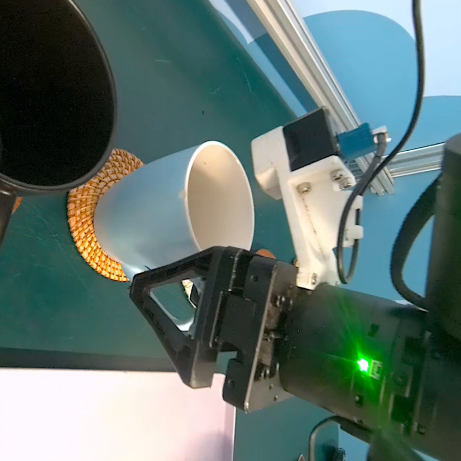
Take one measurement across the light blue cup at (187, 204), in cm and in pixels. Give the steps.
Actual span ≈ 12.0 cm
Edge pixels: (95, 228), (250, 189)
Apparent span = sqrt((250 - 95)^2 + (228 - 189)^2) = 160 px
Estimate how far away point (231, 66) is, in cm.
48.8
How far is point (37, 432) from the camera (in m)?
0.249
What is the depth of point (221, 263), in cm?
18.6
